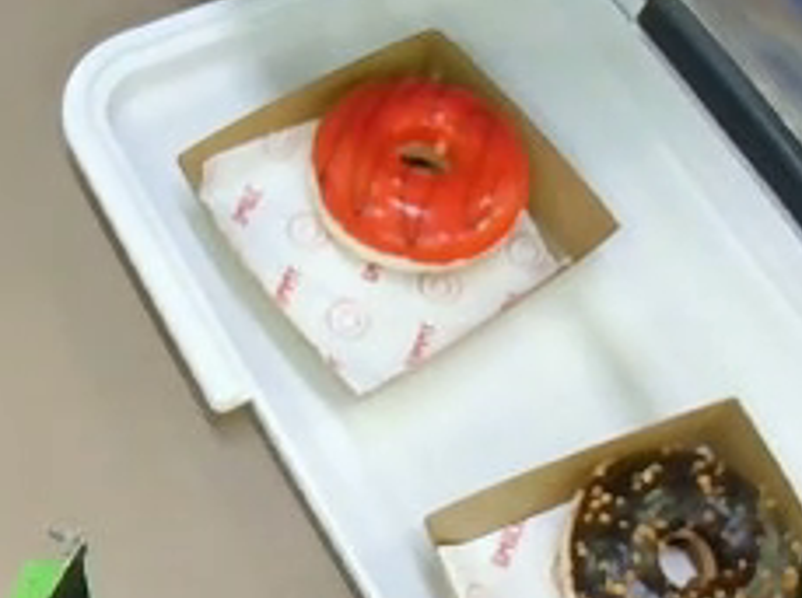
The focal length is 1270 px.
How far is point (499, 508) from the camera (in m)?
0.46
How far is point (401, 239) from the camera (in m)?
0.51
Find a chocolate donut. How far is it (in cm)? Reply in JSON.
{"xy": [677, 568], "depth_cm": 45.9}
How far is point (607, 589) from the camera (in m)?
0.44
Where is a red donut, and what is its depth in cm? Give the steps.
Position in the image: (422, 166)
Edge pixels: (316, 173), (527, 173)
Apparent span = 527 - 316 = 211 px
Physical span ~ 8.8 cm
Depth = focal length * physical span / apparent span = 1270 * 8.8 / 211 = 53.0 cm
